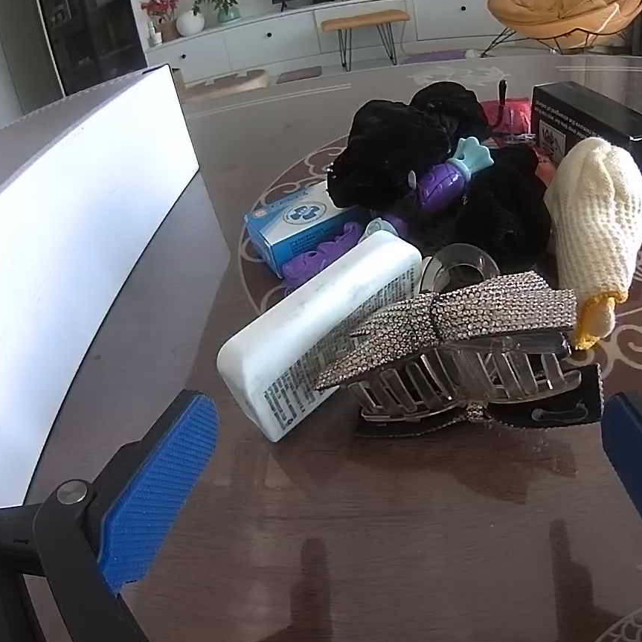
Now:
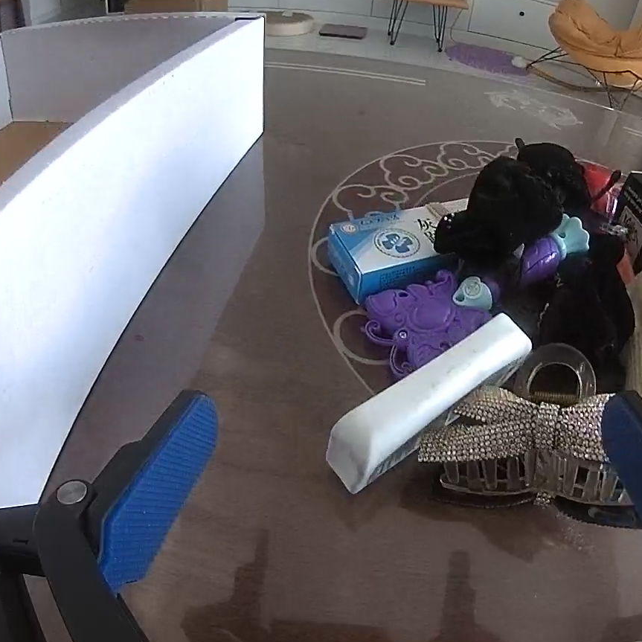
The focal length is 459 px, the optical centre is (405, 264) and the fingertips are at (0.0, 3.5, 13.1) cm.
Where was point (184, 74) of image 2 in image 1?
[95, 125]
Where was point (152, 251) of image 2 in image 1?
[98, 284]
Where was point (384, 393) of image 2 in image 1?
[256, 322]
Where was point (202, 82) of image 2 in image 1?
[115, 129]
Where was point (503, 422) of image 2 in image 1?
[387, 327]
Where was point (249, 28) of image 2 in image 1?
[153, 76]
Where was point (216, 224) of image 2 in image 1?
[167, 253]
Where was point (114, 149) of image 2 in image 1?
[40, 196]
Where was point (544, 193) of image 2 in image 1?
[418, 118]
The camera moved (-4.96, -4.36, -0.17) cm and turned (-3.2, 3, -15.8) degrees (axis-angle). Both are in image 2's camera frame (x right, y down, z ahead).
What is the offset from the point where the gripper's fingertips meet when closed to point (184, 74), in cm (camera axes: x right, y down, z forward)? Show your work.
Same point in image 1: (95, 125)
Lens distortion: too large to triangulate
Depth by eye ≈ 20.6 cm
Right of the camera ≈ -11.6 cm
Down from the camera ≈ -10.0 cm
From the fingertips = (right, down, depth) − fingertips = (-11.6, -10.0, 20.6) − (0.0, 3.5, 13.1) = (-11.6, -13.5, 7.5) cm
Would closing now pinch that exact spot? no
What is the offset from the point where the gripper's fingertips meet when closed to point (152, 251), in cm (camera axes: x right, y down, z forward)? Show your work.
Same point in image 1: (98, 284)
Lens distortion: too large to triangulate
Depth by eye ≈ 21.3 cm
Right of the camera ≈ -13.2 cm
Down from the camera ≈ -0.6 cm
From the fingertips = (right, down, depth) − fingertips = (-13.2, -0.6, 21.3) − (0.0, 3.5, 13.1) = (-13.2, -4.1, 8.2) cm
Would closing now pinch that exact spot? no
